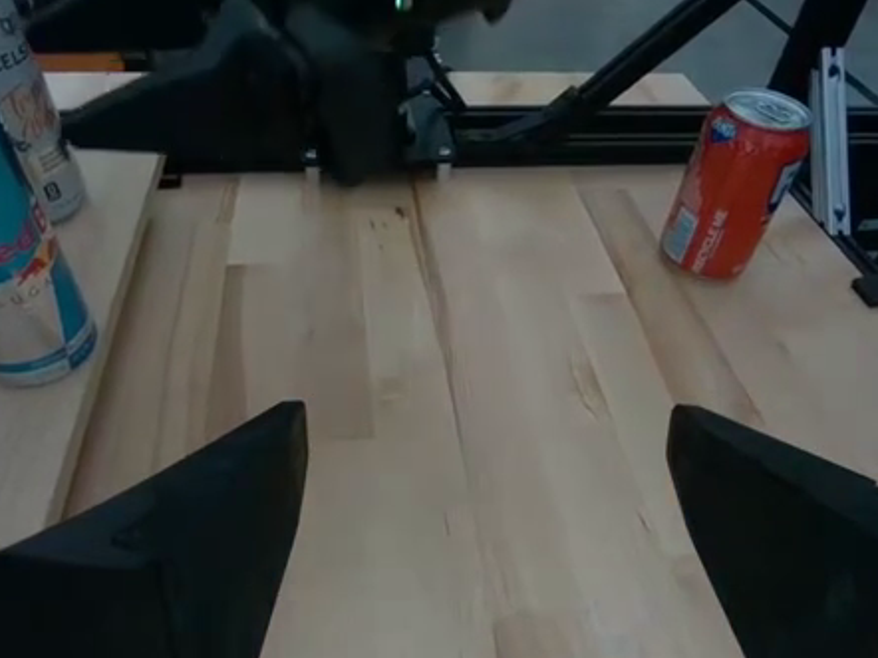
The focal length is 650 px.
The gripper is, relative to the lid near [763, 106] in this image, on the left.
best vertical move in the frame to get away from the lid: down
